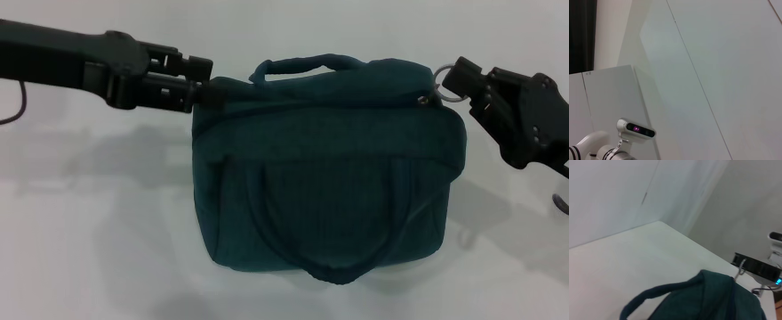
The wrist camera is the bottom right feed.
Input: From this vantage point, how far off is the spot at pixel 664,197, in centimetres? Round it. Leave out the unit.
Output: 83
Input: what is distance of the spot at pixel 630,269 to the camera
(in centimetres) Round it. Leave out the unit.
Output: 54
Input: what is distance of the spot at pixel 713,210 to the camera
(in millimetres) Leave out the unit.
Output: 1684
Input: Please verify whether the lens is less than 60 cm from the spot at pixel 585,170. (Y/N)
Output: Y
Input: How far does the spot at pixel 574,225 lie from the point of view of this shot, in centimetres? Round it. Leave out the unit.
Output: 46
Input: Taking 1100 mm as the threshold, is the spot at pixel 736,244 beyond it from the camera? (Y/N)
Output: Y
